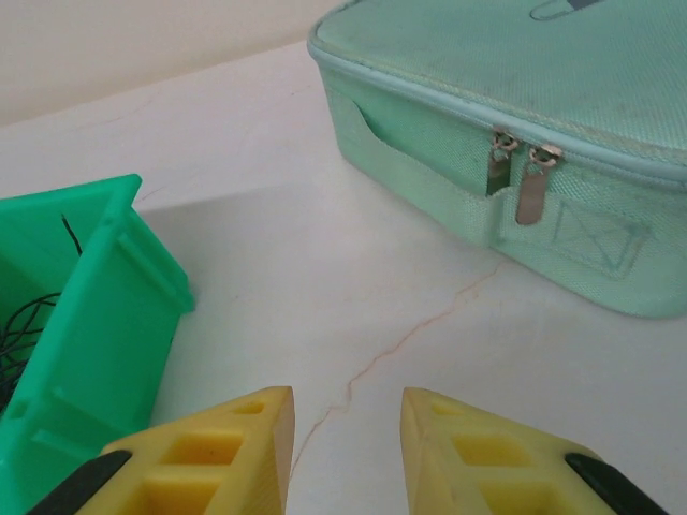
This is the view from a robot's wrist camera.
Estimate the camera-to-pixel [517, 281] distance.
Pixel [517, 281] sits 21.5cm from the camera.
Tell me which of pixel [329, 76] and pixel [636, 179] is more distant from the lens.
When pixel [329, 76] and pixel [636, 179] are compared by camera distance, the farther is pixel [329, 76].
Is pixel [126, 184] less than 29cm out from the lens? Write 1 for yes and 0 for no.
1
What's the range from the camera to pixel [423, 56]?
In camera coordinates, pixel [423, 56] has a depth of 21.0cm.
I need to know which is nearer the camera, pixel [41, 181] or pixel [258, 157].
In this photo, of pixel [41, 181] and pixel [258, 157], the one closer to the camera is pixel [258, 157].
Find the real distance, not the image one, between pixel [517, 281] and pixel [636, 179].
The distance of pixel [517, 281] from pixel [636, 179] is about 8.5cm.
